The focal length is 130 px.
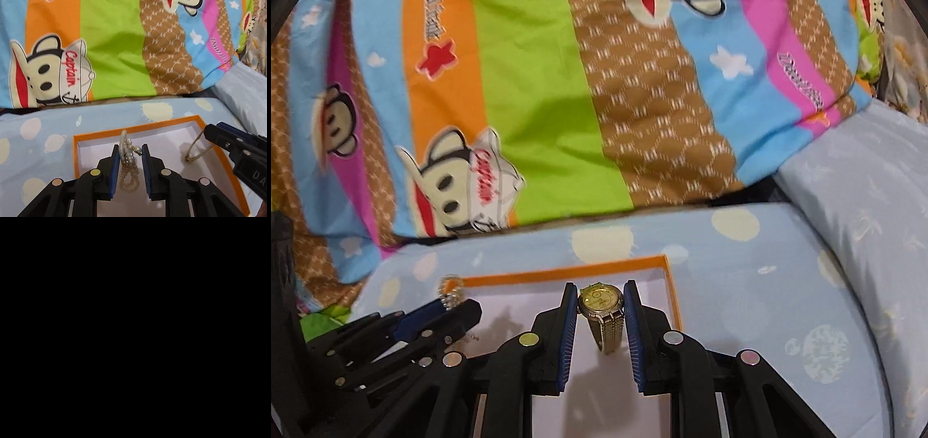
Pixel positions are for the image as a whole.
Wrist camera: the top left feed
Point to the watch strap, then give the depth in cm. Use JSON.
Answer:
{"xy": [195, 150], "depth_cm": 18.9}

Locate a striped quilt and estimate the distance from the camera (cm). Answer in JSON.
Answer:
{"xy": [109, 41], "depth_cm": 25.7}

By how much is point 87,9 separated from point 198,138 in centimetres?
34.9

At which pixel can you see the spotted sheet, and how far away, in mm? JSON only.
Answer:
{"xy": [25, 146], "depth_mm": 147}

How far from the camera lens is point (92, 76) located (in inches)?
10.96

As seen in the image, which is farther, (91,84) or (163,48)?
(163,48)

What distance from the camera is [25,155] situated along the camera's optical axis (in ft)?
0.449

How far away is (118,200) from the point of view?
126 mm

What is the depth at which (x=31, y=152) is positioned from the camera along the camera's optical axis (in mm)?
143

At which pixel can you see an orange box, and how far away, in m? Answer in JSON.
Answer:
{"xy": [136, 128], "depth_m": 0.180}

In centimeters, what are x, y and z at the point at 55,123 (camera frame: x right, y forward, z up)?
(-13.1, 18.8, -2.5)

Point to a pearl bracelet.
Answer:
(129, 167)

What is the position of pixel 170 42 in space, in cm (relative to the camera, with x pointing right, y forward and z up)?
(10.0, 30.3, 17.8)

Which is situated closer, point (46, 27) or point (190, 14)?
point (46, 27)

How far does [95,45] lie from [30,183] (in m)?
0.286

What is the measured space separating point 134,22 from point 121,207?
35.3cm

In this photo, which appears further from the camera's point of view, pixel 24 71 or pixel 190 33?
pixel 190 33

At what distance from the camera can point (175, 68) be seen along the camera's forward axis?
296 millimetres

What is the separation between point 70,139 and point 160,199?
0.159 metres

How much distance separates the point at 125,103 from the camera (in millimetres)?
250

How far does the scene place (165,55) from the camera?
0.310 metres

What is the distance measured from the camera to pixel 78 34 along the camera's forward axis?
229mm
